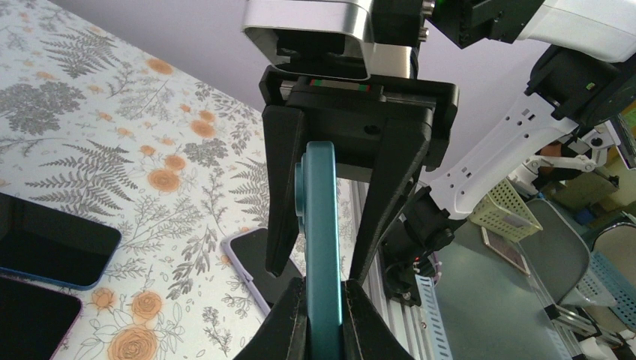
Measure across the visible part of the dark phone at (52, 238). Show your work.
Actual span ≈ 7.0 cm
Endpoints: (40, 280), (61, 212)
Span in pixels = √((61 - 40)² + (280 - 212)²) = 71 px
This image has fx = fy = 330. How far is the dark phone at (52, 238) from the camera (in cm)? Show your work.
Distance from the camera = focal length × actual span / span in pixels = 330 × 7.0 / 71 = 32.5 cm
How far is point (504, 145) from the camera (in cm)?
42.8
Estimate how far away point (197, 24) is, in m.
0.643
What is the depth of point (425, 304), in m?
0.549
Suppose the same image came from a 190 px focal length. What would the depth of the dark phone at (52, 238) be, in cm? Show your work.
Distance from the camera = focal length × actual span / span in pixels = 190 × 7.0 / 71 = 18.7 cm
